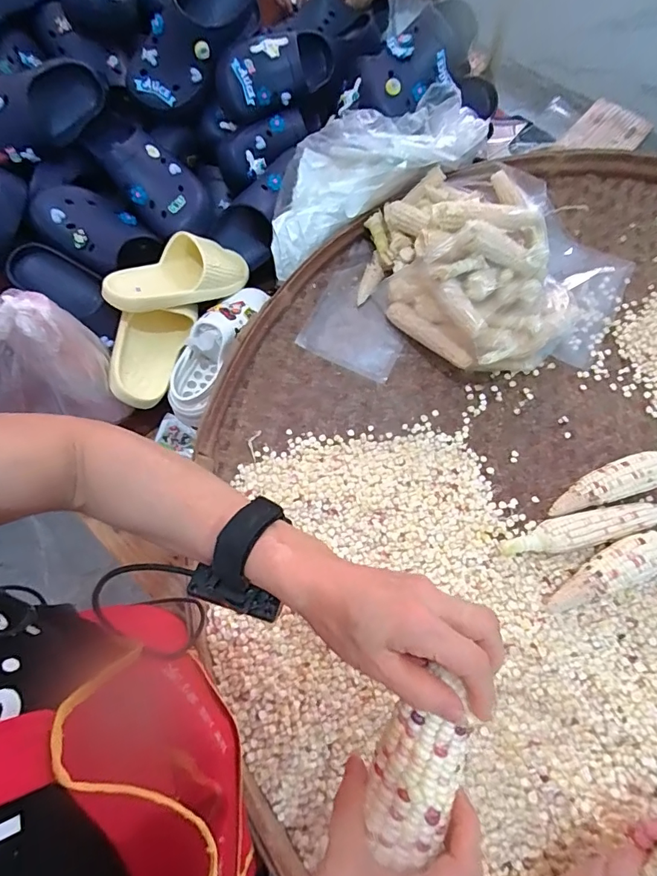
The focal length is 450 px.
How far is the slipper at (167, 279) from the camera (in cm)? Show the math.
Edges: (101, 292), (248, 268)
Real size across the view: about 23.1 cm
Size in pixels = sqrt((248 - 101)^2 + (292 - 268)^2) = 149 px
Depth = focal length * real size / size in pixels = 450 * 23.1 / 149 = 69.8 cm
